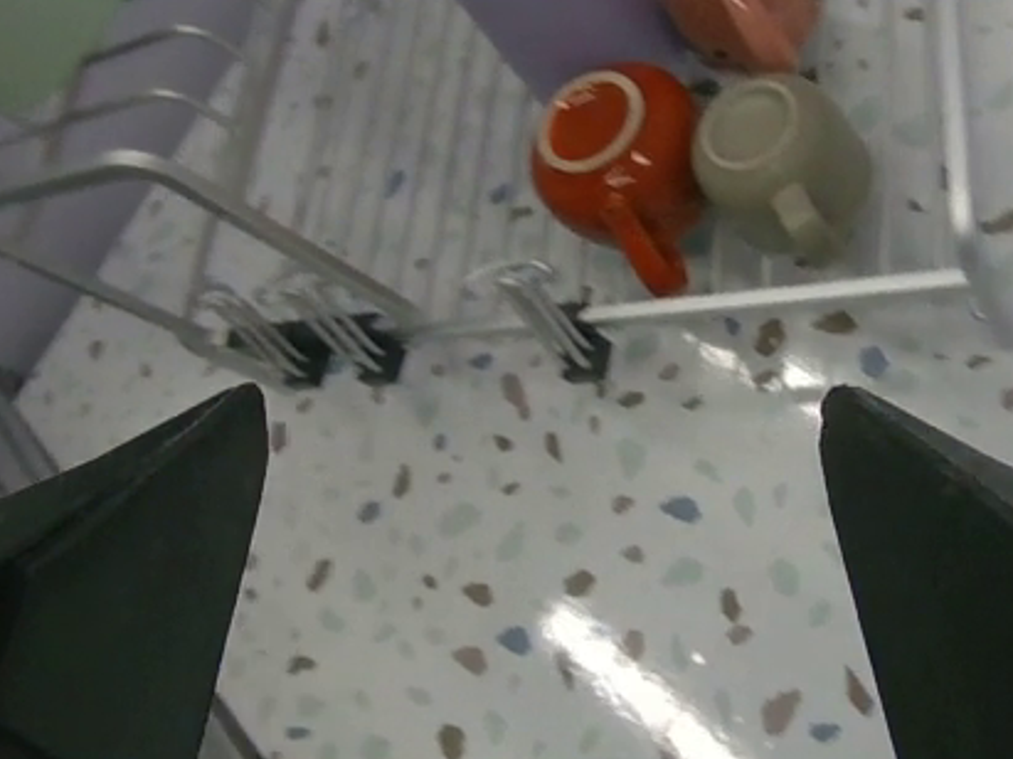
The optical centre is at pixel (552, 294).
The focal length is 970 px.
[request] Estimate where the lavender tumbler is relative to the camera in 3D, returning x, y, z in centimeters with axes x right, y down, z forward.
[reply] (0.5, -12.9, 42.6)
